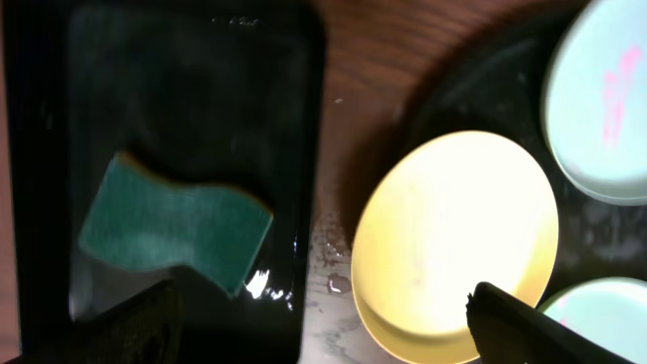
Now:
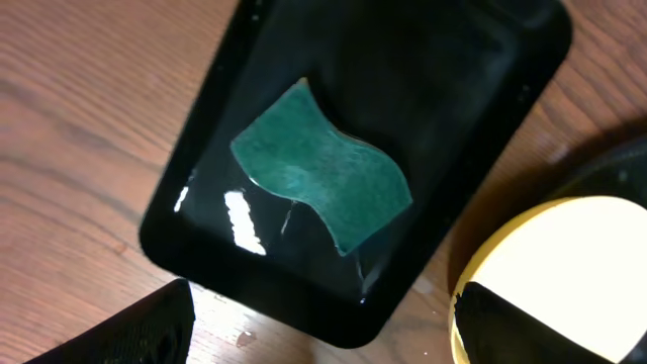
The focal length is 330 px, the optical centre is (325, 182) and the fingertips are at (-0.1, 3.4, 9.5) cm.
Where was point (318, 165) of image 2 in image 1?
[165, 226]
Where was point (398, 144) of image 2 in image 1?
[242, 169]
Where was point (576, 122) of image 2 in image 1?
[398, 81]
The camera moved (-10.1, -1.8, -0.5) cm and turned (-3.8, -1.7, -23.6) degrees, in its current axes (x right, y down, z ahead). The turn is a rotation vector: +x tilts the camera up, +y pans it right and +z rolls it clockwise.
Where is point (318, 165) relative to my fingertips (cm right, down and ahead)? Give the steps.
Match in image 1: (165, 226)
Lens distortion: small
With the camera's turn undone = (165, 226) rotated by (3.8, 1.7, 23.6) degrees = (177, 139)
Shift in x = 177 - 318 = -141 px
Pixels from centre = 177 - 325 = -148 px
Depth = (focal length × move right - pixels from centre × move ahead) / shift = (330 × (-10.1) - (-148) × (-0.5)) / (-141) = (-3333 - 74) / (-141) = -3407 / (-141) = 24.2 cm
Right of the camera = (x - centre x) × depth / focal length = (318 - 325) × 24.2 / 330 = -0.5 cm
Down from the camera = (y - centre y) × depth / focal length = (165 - 182) × 24.2 / 330 = -1.2 cm
From the fingertips = (right, down, depth) - fingertips = (-0.5, -1.2, 24.2) - (-0.1, 3.4, 9.5) = (-0.4, -4.6, 14.7) cm
If I closed now, would that point be between the fingertips? no
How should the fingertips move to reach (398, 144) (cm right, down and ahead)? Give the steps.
Match in image 1: (242, 169)
Lens distortion: small
With the camera's turn undone = (242, 169) rotated by (3.8, 1.7, 23.6) degrees = (268, 117)
Shift in x = 268 - 398 = -130 px
Pixels from centre = 268 - 325 = -57 px
Depth = (focal length × move right - pixels from centre × move ahead) / shift = (330 × (-10.1) - (-57) × (-0.5)) / (-130) = (-3333 - 28.5) / (-130) = -3361.5 / (-130) = 25.9 cm
Right of the camera = (x - centre x) × depth / focal length = (398 - 325) × 25.9 / 330 = 5.7 cm
Down from the camera = (y - centre y) × depth / focal length = (144 - 182) × 25.9 / 330 = -3.0 cm
From the fingertips = (right, down, depth) - fingertips = (5.7, -3.0, 25.9) - (-0.1, 3.4, 9.5) = (5.8, -6.4, 16.4) cm
If I closed now, would that point be between the fingertips? no
